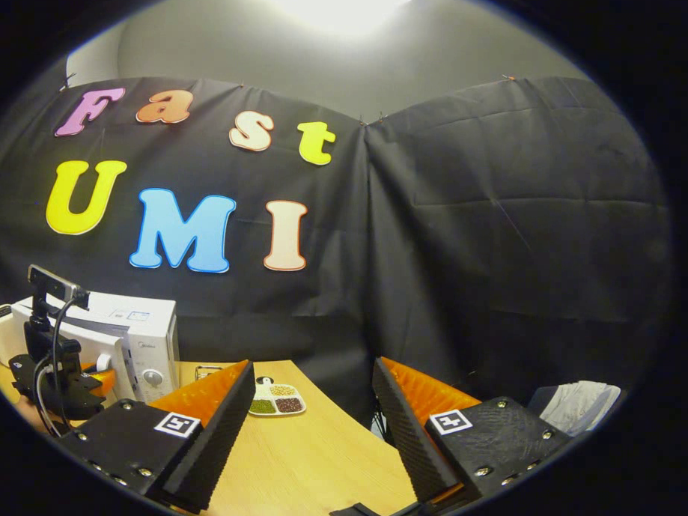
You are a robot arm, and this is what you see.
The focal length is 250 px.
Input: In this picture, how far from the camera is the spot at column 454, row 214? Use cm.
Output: 81.2 cm.
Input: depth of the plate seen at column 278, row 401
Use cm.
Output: 49.3 cm.
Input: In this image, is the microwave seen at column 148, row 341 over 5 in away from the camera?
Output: Yes.
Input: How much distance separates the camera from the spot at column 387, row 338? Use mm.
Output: 912 mm.
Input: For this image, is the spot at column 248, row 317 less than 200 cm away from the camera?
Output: Yes.
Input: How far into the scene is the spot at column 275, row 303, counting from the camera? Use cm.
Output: 83.8 cm.
